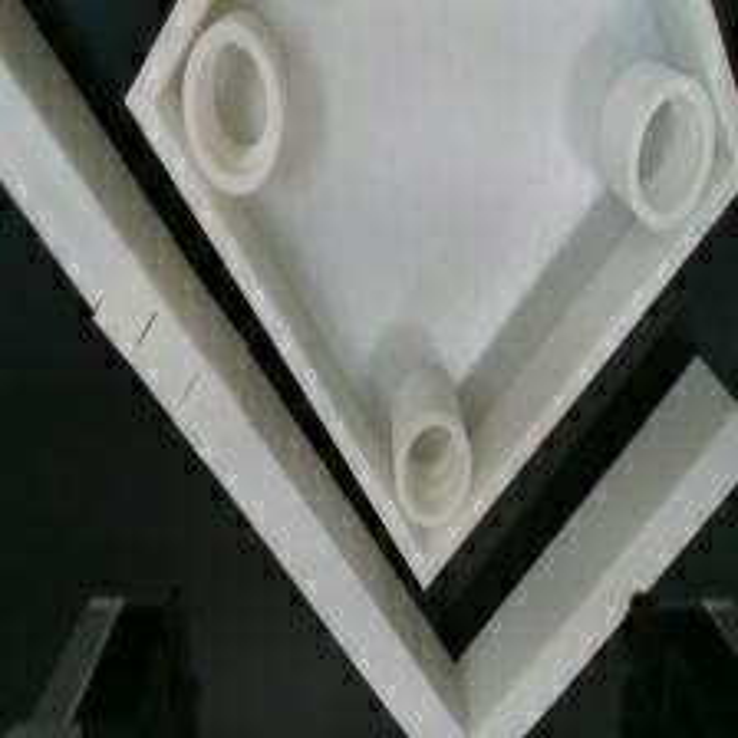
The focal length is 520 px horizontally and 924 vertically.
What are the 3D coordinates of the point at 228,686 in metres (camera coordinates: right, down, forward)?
(-0.076, 0.096, 0.274)

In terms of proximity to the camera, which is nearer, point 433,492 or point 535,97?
point 535,97

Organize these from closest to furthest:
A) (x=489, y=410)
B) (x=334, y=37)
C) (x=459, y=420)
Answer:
1. (x=334, y=37)
2. (x=459, y=420)
3. (x=489, y=410)

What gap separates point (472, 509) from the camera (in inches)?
8.90

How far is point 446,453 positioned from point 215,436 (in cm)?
10.1

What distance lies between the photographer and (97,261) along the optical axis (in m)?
0.19

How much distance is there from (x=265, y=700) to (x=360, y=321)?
0.13 m

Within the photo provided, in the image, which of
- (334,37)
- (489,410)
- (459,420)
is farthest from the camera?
(489,410)

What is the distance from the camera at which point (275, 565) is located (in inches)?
10.13

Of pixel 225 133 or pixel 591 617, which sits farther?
pixel 591 617

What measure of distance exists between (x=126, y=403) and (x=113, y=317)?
0.04 m

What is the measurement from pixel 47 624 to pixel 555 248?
0.26 metres

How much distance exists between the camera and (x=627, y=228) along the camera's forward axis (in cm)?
22.7

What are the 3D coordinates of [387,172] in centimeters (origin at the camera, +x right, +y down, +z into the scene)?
(0.5, -4.4, 21.3)

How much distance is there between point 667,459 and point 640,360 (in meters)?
0.03

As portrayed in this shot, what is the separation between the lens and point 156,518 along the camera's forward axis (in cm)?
24.5

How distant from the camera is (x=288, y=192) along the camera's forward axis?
211 millimetres

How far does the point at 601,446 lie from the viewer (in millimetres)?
255

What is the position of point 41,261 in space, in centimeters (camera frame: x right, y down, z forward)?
(-13.5, -2.3, 21.1)

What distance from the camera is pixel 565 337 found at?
0.748 ft

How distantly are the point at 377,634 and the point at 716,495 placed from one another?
6.11 inches

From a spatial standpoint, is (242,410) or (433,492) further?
(433,492)

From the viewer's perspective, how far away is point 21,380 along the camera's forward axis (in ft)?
0.73
